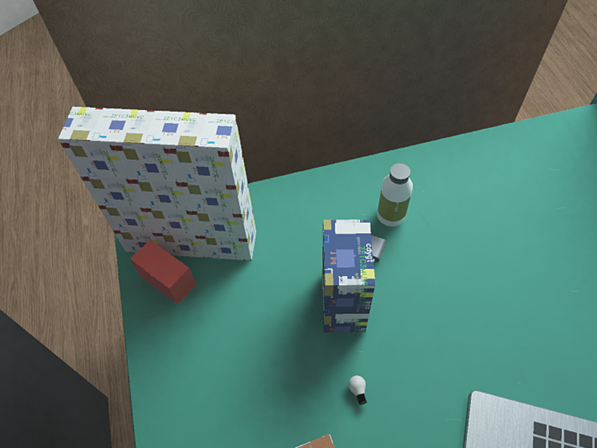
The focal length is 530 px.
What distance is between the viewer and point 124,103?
974mm

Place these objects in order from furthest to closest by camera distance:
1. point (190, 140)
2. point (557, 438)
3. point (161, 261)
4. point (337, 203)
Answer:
point (337, 203), point (161, 261), point (557, 438), point (190, 140)

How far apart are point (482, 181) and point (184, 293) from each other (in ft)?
1.765

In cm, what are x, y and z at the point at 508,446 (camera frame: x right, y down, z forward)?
(26.9, 28.5, 67.6)

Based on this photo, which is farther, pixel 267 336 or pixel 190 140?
pixel 267 336

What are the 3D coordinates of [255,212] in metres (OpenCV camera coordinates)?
(-0.074, -0.020, 0.901)

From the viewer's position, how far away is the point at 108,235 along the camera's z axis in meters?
1.937

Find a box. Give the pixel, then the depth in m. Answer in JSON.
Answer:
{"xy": [165, 179], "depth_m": 0.686}

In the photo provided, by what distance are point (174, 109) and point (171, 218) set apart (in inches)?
13.12

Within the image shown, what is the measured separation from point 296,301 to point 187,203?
224 mm

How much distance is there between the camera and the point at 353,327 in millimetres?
761

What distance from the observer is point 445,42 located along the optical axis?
1.060 metres

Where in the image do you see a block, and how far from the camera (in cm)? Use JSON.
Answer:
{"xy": [164, 271], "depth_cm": 78.1}

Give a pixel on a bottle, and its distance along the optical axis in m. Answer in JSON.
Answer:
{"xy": [395, 196], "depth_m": 0.809}

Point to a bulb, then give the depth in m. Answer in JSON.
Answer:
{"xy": [358, 388], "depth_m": 0.714}

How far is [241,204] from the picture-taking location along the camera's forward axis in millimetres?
731

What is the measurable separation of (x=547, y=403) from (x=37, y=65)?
2.515 m

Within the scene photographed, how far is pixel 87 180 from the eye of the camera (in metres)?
0.704

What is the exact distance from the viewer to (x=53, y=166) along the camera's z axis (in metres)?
2.124

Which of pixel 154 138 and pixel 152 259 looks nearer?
pixel 154 138

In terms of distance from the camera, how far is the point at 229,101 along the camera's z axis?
1.035 meters
